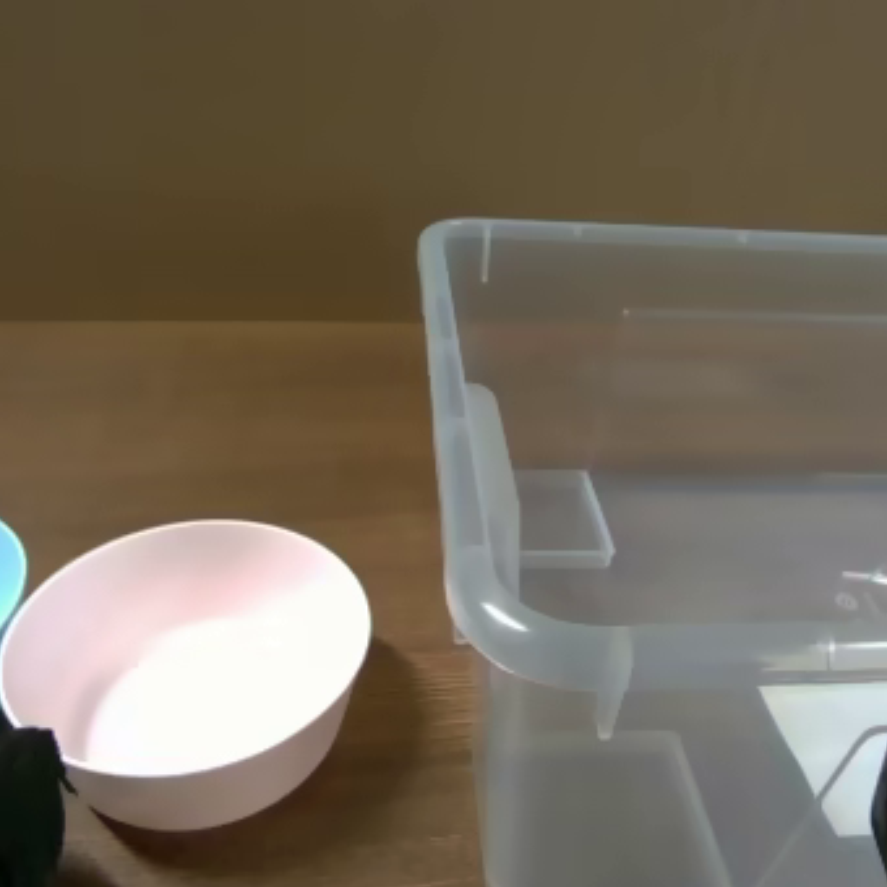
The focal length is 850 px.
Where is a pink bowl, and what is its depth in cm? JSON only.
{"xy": [186, 643], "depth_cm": 33.0}
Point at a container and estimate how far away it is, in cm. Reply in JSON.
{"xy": [875, 481], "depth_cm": 46.2}
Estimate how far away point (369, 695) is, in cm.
32.3
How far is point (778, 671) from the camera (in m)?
0.166
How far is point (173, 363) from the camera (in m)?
0.542
